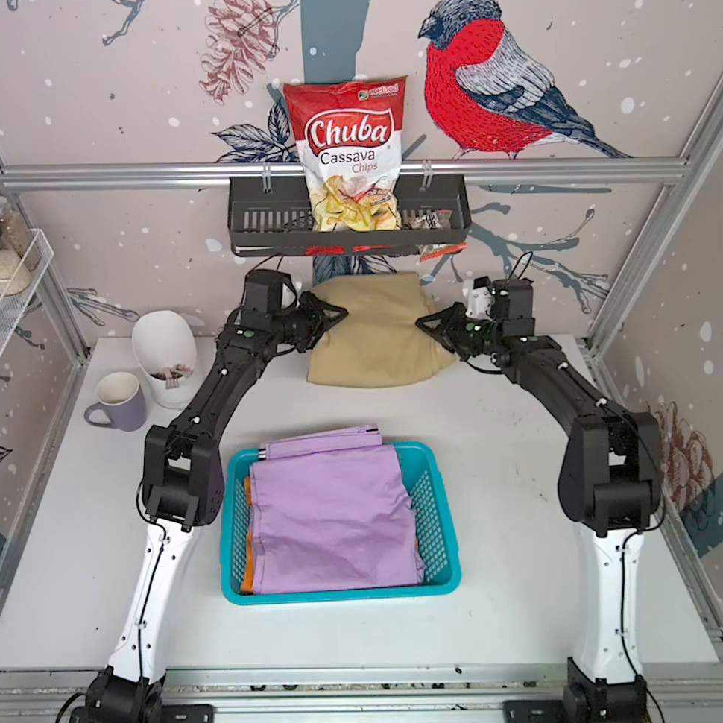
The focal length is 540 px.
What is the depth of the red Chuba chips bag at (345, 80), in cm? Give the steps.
Edge pixels: (283, 85), (407, 76)
Real size ≈ 18.4 cm
Size in pixels = √((407 − 283)² + (85 − 76)²) = 124 px
Distance from the camera = focal length × real size ÷ size in pixels = 540 × 18.4 ÷ 124 = 80.1 cm
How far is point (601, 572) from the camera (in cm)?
63.2
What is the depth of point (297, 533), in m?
0.87
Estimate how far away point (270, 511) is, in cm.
88.8
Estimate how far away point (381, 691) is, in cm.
81.0
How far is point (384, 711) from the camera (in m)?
0.78
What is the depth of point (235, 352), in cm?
80.8
